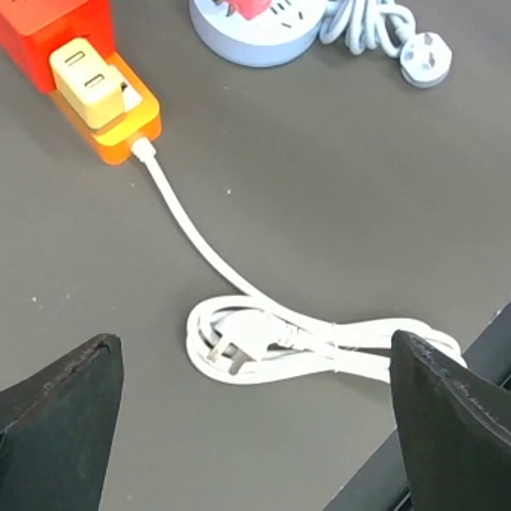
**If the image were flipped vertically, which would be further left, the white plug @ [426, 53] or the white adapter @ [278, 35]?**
the white adapter

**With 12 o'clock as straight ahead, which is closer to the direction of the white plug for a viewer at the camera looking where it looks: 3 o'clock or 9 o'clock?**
3 o'clock

